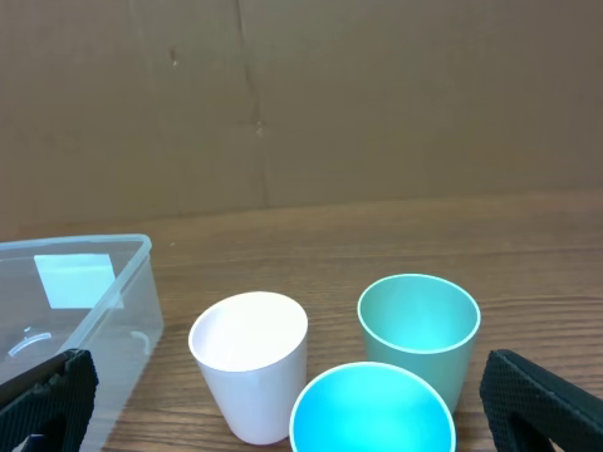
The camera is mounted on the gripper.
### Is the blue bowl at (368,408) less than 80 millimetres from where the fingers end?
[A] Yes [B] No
[B] No

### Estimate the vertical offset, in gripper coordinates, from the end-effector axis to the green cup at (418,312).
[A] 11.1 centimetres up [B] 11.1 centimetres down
[B] 11.1 centimetres down

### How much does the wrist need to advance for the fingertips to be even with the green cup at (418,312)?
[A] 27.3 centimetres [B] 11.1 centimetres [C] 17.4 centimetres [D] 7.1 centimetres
[C] 17.4 centimetres

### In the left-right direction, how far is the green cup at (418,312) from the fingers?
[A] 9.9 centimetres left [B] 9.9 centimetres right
[B] 9.9 centimetres right

